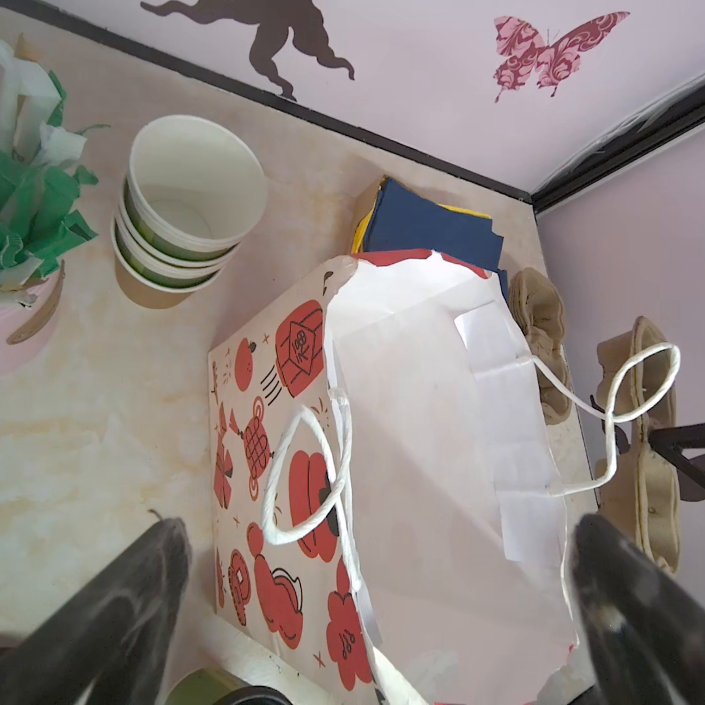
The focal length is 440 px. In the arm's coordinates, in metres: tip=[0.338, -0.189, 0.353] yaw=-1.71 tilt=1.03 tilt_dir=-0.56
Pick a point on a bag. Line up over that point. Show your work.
Bag: pixel (414, 581)
Spot straight below the gripper: (135, 525)
Error right in the image ≈ 0.186 m
Error up in the image ≈ -0.040 m
Image right, in the arm's axes = (cos(yaw), sin(yaw)) = (cos(-1.71), sin(-1.71)) = (-0.139, -0.990)
Image up, in the arm's axes = (-sin(yaw), cos(yaw)) = (0.990, -0.139)
Move = error right * image right + error up * image up = 0.186 * (-0.139, -0.990) + (-0.040) * (0.990, -0.139) = (-0.065, -0.179) m
New position = tip + move = (0.338, -0.189) + (-0.065, -0.179) = (0.273, -0.368) m
Distance to move = sqrt((-0.065)^2 + (-0.179)^2) = 0.190 m
Lined up to begin with (within 0.02 m)? 0.190 >= 0.02, so no
